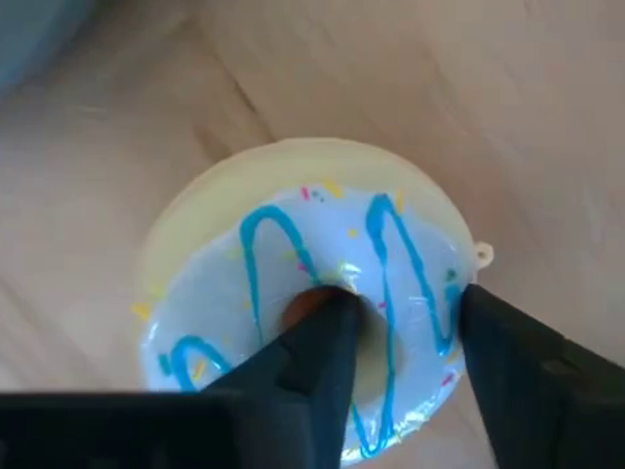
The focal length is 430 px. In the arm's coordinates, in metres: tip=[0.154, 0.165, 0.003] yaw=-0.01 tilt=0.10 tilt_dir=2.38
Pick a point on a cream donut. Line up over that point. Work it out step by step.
Cream donut: at (306, 279)
Spot straight below the gripper: (417, 307)
Error right in the image ≈ -0.023 m
Error up in the image ≈ 0.016 m
Image right, in the arm's axes = (cos(yaw), sin(yaw)) = (cos(-0.01), sin(-0.01)) = (1.000, -0.010)
Image up, in the arm's axes = (-sin(yaw), cos(yaw)) = (0.010, 1.000)
Move = error right × image right + error up × image up = -0.023 × (1.000, -0.010) + 0.016 × (0.010, 1.000) = (-0.023, 0.016) m
Goal = tip + move = (0.154, 0.165) + (-0.023, 0.016) = (0.131, 0.181) m
Distance to move = √((-0.023)² + 0.016²) = 0.028 m
Already lined up (within 0.02 m)? 0.028 ≥ 0.02, so no
